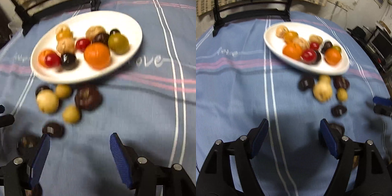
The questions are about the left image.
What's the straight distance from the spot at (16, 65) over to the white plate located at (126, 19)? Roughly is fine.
In the real scene, the spot at (16, 65) and the white plate located at (126, 19) are separated by 13in, point to point.
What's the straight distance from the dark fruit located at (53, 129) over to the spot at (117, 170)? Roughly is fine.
In the real scene, the dark fruit located at (53, 129) and the spot at (117, 170) are separated by 4in, point to point.
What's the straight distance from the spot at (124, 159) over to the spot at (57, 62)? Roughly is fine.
In the real scene, the spot at (124, 159) and the spot at (57, 62) are separated by 9in, point to point.
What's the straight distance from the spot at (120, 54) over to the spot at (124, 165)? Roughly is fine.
In the real scene, the spot at (120, 54) and the spot at (124, 165) are separated by 8in, point to point.
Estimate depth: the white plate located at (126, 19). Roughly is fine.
The white plate located at (126, 19) lies at roughly 10in from the camera.
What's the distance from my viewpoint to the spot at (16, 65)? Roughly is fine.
From the viewpoint of this photo, the spot at (16, 65) is 13in away.
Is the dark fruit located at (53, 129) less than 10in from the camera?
yes
